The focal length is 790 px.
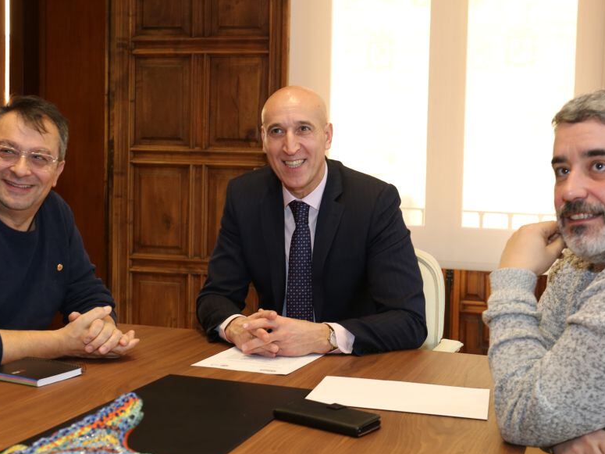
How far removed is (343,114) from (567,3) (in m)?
1.25

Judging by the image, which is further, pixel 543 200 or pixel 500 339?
pixel 543 200

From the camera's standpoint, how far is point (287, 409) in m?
1.42

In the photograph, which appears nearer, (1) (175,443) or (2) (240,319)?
(1) (175,443)

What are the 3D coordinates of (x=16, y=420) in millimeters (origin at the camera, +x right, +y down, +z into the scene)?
(-501, 338, 1374)

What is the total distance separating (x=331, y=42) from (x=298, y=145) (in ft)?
6.54

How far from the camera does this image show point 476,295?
410cm

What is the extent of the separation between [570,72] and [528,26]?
1.02 feet

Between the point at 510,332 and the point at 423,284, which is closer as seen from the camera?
the point at 510,332

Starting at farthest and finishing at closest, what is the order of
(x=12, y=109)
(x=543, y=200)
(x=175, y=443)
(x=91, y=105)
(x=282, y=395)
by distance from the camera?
(x=91, y=105)
(x=543, y=200)
(x=12, y=109)
(x=282, y=395)
(x=175, y=443)

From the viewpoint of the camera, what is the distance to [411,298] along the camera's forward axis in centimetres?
218

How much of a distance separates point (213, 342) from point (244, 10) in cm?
262

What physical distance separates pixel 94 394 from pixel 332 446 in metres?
0.52

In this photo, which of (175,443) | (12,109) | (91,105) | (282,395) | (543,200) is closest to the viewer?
(175,443)

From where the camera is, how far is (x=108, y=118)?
4.44m

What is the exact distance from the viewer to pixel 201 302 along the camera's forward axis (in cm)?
229

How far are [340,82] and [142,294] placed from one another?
1.63 meters

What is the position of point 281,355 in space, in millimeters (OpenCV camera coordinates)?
(-51, 309, 1895)

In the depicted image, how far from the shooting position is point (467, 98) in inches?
160

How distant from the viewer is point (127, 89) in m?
4.43

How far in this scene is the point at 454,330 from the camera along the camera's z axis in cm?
413

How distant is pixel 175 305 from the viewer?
4428 mm

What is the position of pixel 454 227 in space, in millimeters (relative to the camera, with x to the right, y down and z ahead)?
(799, 0, 4133)
